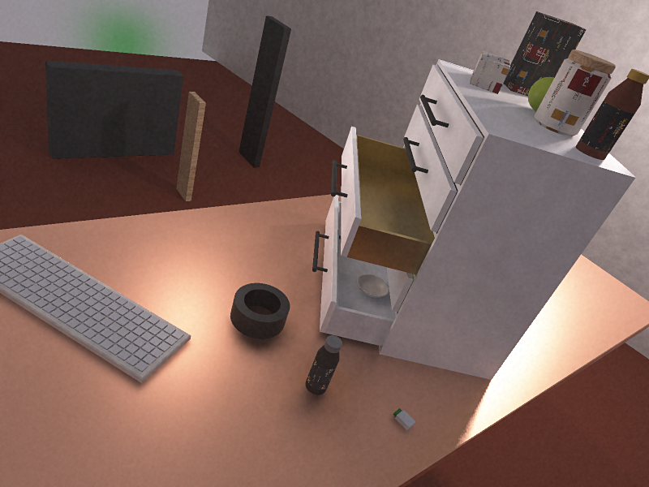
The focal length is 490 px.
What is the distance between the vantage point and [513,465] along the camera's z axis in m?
2.065

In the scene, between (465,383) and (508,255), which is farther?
(465,383)

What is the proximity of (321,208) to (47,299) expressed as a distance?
0.799m

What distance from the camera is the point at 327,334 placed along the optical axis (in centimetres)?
104.7

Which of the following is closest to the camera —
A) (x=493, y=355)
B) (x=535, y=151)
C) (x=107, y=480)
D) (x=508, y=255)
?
(x=107, y=480)

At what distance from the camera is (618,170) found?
2.643 feet

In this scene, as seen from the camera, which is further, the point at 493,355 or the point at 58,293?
the point at 493,355

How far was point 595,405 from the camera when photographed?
2.520m

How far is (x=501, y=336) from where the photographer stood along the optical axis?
3.290 feet

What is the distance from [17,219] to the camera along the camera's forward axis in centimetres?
243.7

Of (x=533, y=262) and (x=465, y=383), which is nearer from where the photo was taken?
(x=533, y=262)

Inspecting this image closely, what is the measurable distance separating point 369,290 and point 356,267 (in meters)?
0.091

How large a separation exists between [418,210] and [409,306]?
0.288 meters

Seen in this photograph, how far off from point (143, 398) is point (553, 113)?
868 mm

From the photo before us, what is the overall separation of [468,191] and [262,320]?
45.5 centimetres

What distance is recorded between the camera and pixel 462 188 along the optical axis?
820 mm

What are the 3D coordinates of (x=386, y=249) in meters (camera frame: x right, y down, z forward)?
(0.116, 0.011, 0.912)

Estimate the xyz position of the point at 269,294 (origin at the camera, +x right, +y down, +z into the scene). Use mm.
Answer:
(-116, 107, 1036)

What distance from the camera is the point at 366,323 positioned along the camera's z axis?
1.016 m

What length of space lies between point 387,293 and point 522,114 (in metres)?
0.492

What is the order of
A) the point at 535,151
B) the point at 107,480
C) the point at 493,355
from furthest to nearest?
the point at 493,355, the point at 535,151, the point at 107,480

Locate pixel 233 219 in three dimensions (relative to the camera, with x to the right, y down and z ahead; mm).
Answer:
(-243, -64, 1300)

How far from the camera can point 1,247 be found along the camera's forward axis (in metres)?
0.964
